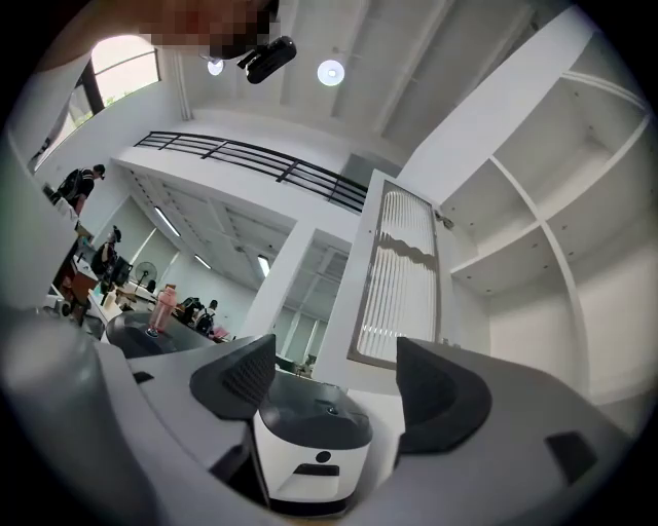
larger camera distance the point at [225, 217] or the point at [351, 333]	the point at [225, 217]
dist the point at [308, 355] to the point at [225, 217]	619 cm
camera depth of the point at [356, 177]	379 cm
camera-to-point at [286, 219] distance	168 cm
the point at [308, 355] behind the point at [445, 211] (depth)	556 cm
